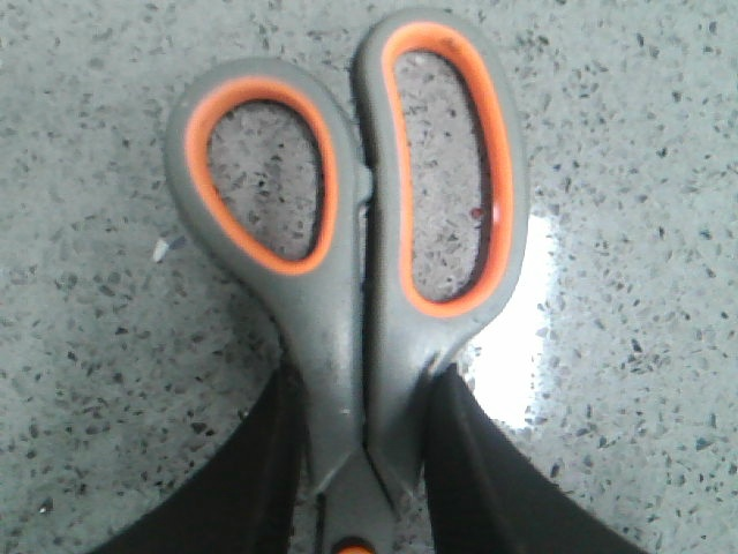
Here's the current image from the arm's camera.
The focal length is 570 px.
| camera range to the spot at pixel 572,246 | 13.3 centimetres |
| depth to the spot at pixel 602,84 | 13.5 centimetres |
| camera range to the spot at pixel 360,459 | 11.0 centimetres |
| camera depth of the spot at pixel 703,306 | 13.3 centimetres |
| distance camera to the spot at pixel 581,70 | 13.5 centimetres |
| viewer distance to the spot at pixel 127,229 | 12.9 centimetres |
